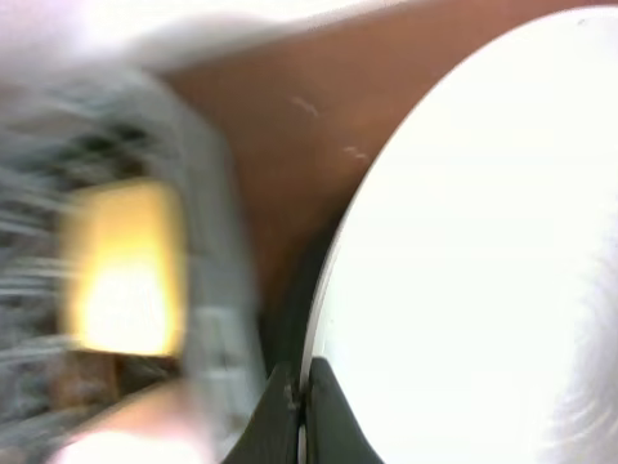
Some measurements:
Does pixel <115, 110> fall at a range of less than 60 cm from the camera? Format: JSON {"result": true}
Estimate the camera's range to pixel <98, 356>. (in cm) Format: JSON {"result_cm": 34.0}
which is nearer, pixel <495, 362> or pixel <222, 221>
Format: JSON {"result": "pixel <495, 362>"}
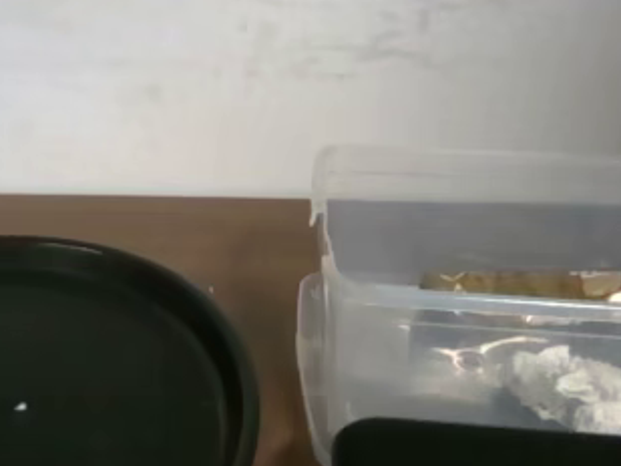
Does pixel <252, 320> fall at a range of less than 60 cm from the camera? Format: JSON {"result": true}
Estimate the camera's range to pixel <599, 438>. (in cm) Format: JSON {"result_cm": 30.7}
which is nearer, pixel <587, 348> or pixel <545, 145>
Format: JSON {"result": "pixel <587, 348>"}
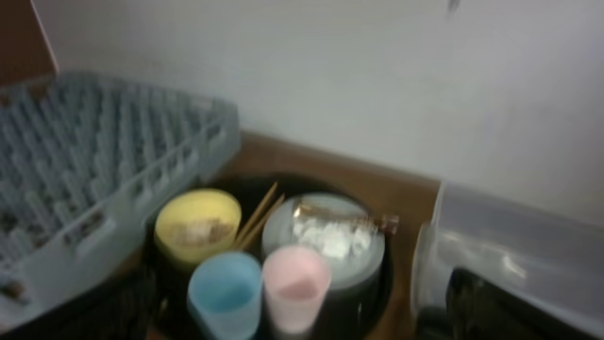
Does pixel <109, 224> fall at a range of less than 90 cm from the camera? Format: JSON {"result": true}
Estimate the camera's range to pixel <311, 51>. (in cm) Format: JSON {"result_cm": 62.2}
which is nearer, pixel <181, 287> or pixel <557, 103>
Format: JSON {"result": "pixel <181, 287>"}
